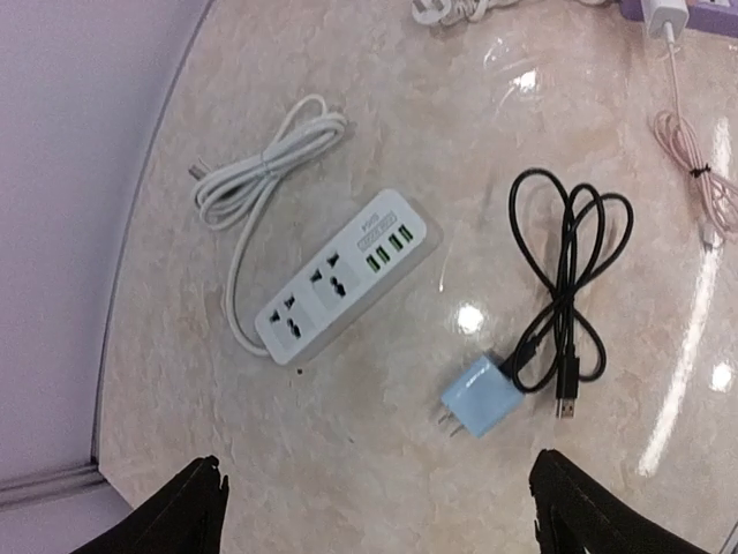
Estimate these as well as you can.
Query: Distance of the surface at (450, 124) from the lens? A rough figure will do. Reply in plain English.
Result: Close to 30 centimetres.
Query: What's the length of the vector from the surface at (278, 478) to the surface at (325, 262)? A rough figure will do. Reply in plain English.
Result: Straight line: 21 centimetres.
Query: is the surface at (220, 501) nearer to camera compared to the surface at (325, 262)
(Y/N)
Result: Y.
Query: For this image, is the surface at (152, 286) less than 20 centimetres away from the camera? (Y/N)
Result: N.
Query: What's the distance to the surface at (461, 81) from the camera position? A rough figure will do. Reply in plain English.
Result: Depth: 30 centimetres.
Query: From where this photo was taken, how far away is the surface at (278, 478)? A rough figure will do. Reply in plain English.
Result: I'd estimate 34 centimetres.
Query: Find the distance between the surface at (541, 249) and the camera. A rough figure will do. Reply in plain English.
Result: About 27 centimetres.
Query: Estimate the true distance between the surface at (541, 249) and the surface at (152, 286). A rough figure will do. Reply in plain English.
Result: Approximately 41 centimetres.
